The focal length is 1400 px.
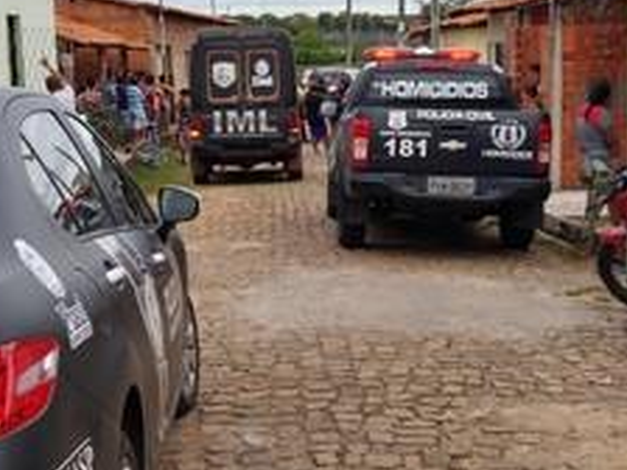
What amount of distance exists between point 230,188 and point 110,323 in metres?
16.6

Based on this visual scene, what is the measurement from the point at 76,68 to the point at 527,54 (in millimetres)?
16400

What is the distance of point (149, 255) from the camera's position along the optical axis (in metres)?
5.01

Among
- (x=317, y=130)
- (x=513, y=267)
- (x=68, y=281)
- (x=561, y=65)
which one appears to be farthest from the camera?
(x=317, y=130)

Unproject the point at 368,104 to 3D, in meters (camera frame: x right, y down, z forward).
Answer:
(0.50, -1.20, 13.02)

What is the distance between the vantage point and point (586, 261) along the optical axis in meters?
12.2

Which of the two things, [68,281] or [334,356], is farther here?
[334,356]

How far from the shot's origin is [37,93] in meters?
4.78

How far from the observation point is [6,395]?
2.87 m

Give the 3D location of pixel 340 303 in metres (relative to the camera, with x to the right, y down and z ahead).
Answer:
(0.19, 0.49, 9.90)

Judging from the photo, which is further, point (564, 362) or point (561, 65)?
point (561, 65)

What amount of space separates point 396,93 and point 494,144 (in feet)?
4.73

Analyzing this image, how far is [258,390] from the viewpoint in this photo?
721 centimetres

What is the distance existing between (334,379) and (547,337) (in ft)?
5.95

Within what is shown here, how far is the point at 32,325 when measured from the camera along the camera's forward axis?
3043mm

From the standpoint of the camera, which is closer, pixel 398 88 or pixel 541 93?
pixel 398 88

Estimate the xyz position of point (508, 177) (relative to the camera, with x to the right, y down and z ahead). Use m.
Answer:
(1.66, -0.49, 11.97)

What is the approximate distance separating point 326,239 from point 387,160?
195 cm

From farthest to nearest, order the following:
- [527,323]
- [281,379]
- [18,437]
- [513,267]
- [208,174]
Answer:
[208,174] → [513,267] → [527,323] → [281,379] → [18,437]

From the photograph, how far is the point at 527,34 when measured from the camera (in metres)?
20.7

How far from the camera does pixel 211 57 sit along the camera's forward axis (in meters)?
22.0

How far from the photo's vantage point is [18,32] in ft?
66.2

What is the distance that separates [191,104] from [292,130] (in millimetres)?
1801
